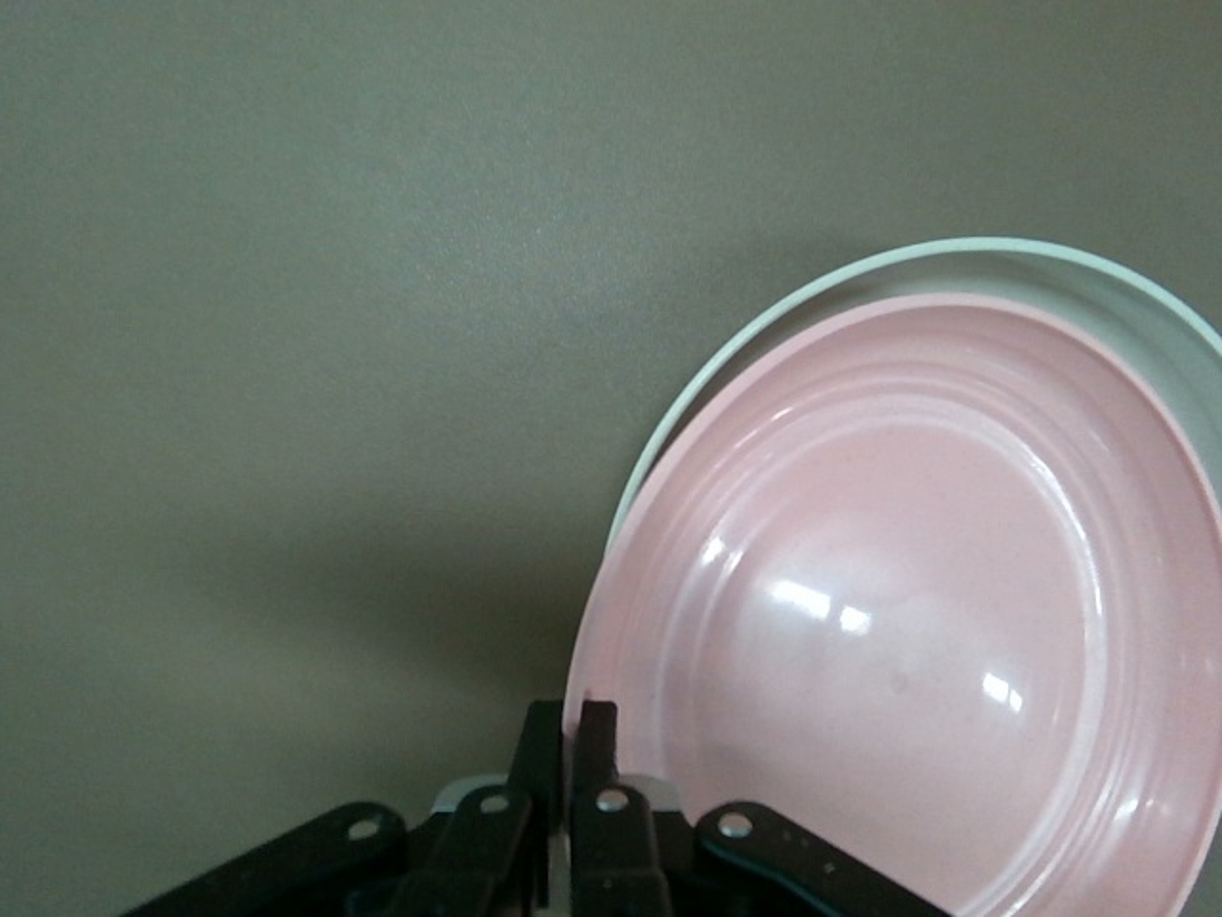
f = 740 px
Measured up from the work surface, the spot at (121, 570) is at 0 cm.
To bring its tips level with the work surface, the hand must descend 5 cm.
